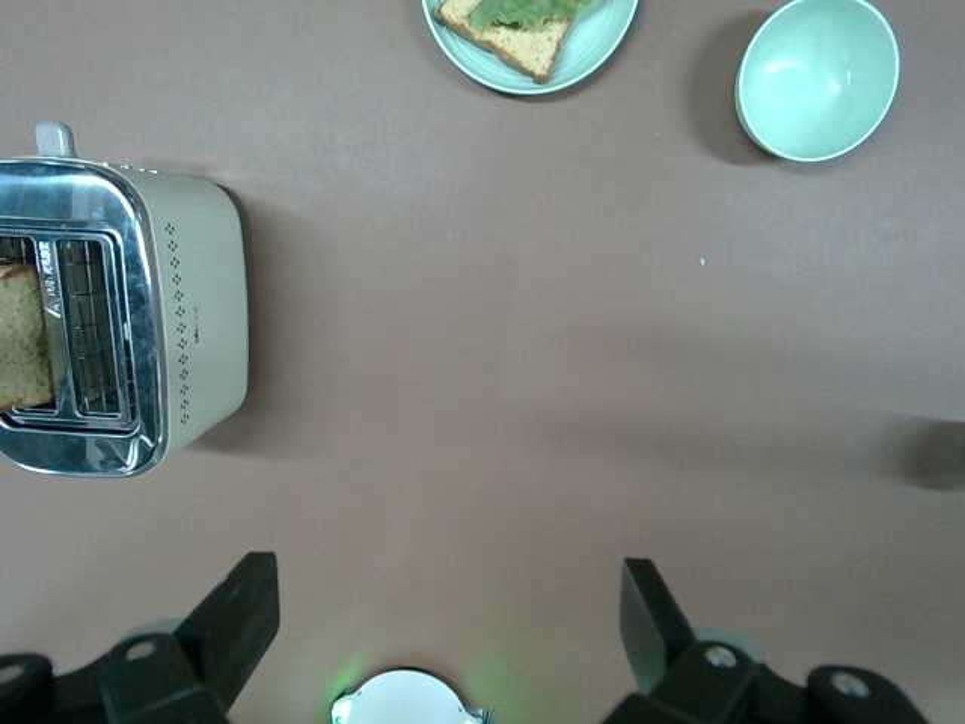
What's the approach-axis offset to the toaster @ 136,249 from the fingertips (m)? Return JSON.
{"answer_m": 0.281}

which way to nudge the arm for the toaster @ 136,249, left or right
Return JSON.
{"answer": "left"}

